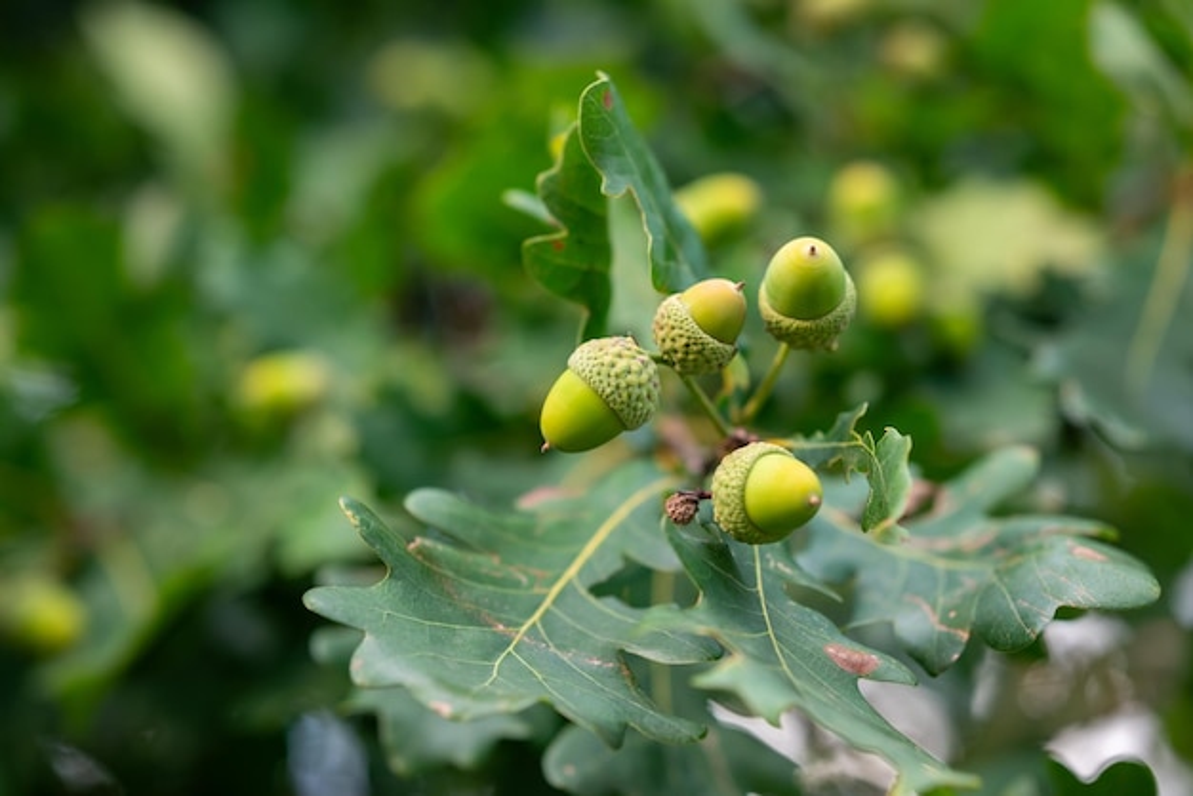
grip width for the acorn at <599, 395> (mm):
16
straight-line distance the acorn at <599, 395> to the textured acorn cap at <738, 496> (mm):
30
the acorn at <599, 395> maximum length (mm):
23
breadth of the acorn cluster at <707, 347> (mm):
58
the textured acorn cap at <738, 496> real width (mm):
16
